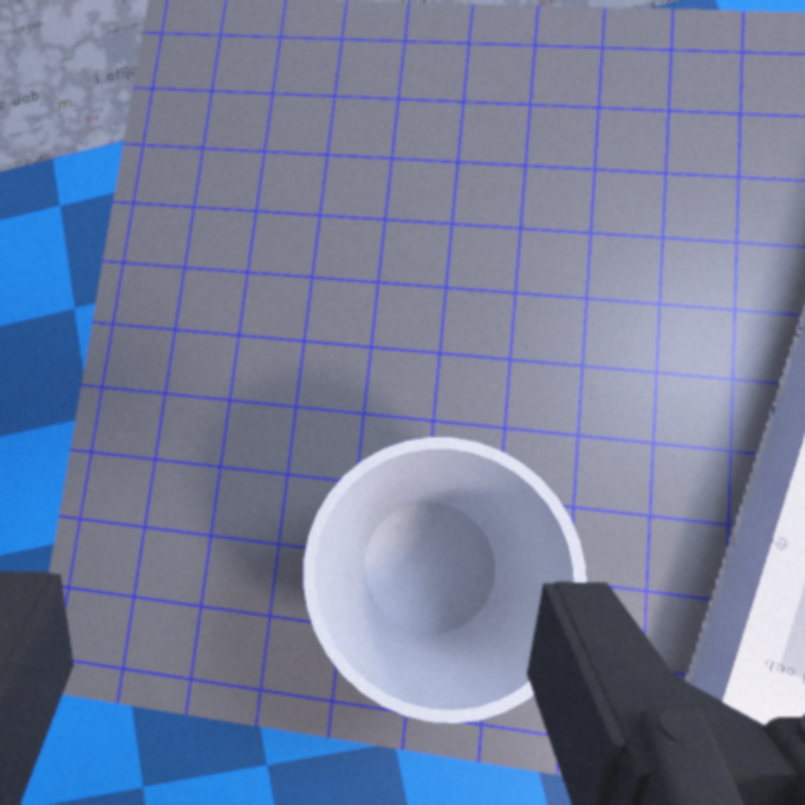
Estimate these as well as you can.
Input: distance left right from fingers to the cup? Roughly is fine. Write numbers in words.
Output: Right by five centimetres
Input: In your own frame, how far and which ways do you need to move to touch the point at (x=510, y=203)? Roughly is fine. Write numbers in words.
Output: Right by eight centimetres, up by two centimetres, forward by twenty-two centimetres
Input: How far is the point at (x=140, y=467) displaced sideways from the gripper fingers? Roughly is fine. Write numbers in words.
Output: Left by six centimetres
Input: How far is the cup in front of your fingers, counting only the gripper's forward direction? Roughly is fine. Write numbers in words.
Output: Thirteen centimetres
